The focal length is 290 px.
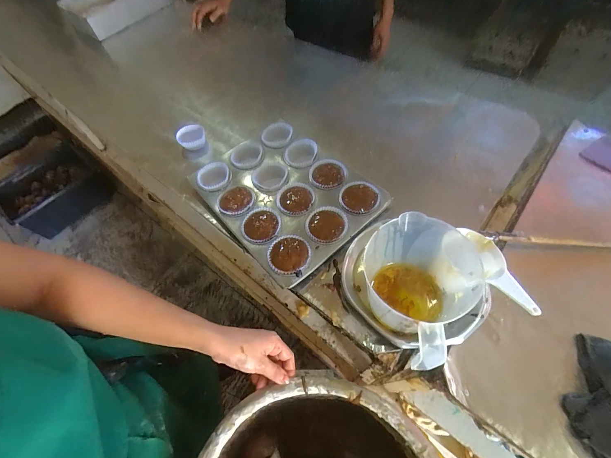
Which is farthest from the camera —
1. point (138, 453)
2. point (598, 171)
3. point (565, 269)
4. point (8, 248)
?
point (598, 171)

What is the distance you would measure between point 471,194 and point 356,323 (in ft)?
1.119

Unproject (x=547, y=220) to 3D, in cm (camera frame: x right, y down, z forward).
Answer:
(40.5, -1.4, 50.2)

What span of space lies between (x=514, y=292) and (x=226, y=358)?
382 millimetres

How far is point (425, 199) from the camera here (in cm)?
58.0

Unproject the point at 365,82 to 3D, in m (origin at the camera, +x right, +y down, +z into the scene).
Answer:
(0.206, -0.515, 1.019)

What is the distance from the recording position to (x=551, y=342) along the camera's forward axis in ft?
1.326

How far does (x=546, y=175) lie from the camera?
1.759 feet

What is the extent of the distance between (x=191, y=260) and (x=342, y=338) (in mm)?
1128

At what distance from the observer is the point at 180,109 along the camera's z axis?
76.5 centimetres

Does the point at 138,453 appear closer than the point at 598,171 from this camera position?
Yes

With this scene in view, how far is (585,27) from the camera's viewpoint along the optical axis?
1.738 metres

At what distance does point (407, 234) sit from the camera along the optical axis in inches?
15.39

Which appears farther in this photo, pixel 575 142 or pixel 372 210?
pixel 575 142

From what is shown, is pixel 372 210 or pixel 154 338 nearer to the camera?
pixel 154 338

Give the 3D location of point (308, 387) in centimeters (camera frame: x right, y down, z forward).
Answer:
(0.3, 23.2, 41.9)

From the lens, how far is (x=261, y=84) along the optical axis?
3.325 feet

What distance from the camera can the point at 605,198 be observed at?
0.522m

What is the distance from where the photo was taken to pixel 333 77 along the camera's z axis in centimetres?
94.2

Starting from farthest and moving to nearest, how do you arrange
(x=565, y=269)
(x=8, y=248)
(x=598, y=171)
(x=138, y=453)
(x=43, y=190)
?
1. (x=43, y=190)
2. (x=598, y=171)
3. (x=565, y=269)
4. (x=138, y=453)
5. (x=8, y=248)

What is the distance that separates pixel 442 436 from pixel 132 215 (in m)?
1.823

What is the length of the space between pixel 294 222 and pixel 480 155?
0.397 m

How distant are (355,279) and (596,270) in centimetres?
37.2
